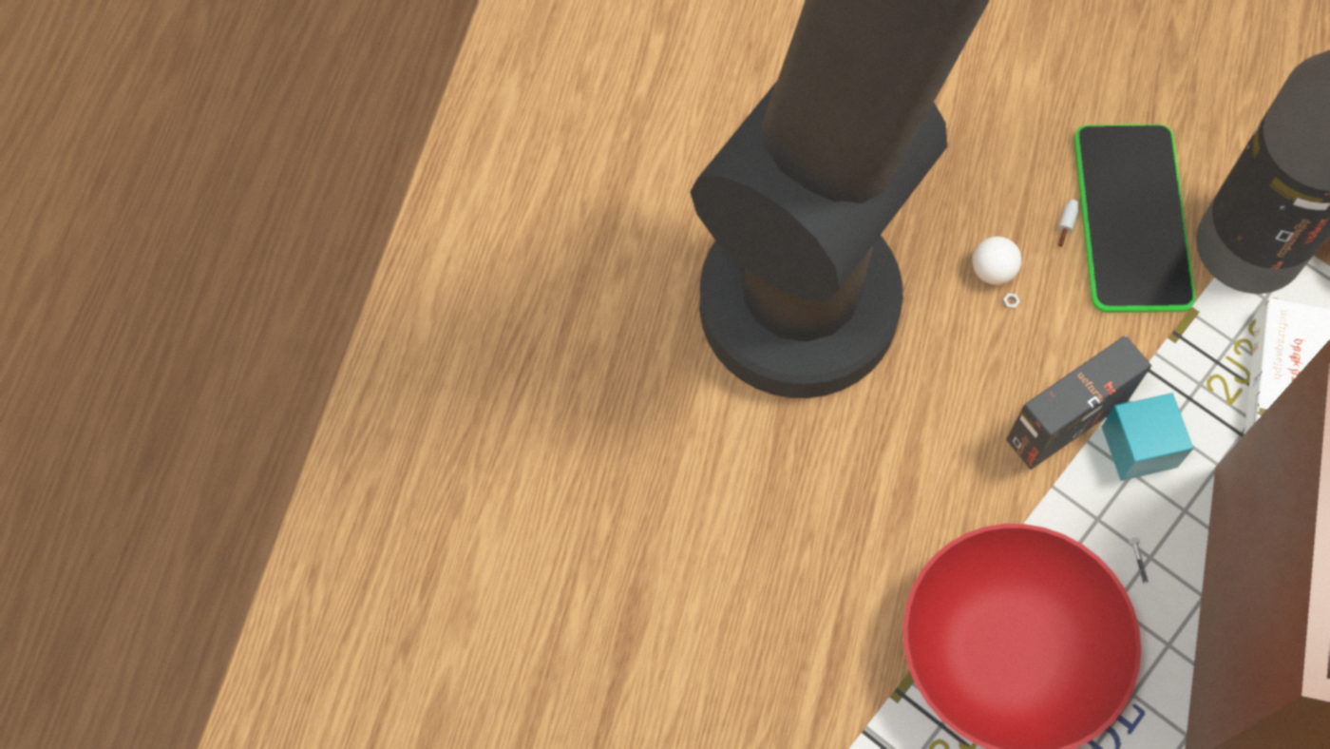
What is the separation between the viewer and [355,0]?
237.9cm

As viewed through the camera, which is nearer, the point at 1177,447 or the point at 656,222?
the point at 1177,447

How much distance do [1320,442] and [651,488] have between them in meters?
0.422

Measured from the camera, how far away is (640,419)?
1148 mm

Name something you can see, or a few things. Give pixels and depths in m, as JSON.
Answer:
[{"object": "bolt", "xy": [1138, 558], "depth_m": 1.102}, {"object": "cube", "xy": [1147, 436], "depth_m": 1.096}]

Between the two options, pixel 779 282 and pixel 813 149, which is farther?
pixel 779 282

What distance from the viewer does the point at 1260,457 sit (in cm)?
102.2

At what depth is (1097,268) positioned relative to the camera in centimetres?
117.7

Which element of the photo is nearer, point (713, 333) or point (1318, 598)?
point (1318, 598)

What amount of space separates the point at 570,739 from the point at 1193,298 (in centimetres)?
51.5

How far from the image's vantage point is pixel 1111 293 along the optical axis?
117.0 cm

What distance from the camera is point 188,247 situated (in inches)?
88.11

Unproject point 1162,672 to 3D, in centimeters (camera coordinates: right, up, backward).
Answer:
(31.4, -18.8, -107.9)

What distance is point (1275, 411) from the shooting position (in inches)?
39.72

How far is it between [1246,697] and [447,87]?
27.02 inches

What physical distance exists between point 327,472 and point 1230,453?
0.589 metres

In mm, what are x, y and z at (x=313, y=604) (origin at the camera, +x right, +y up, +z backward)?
(-227, -149, -1103)

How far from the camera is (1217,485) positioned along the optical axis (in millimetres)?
1113
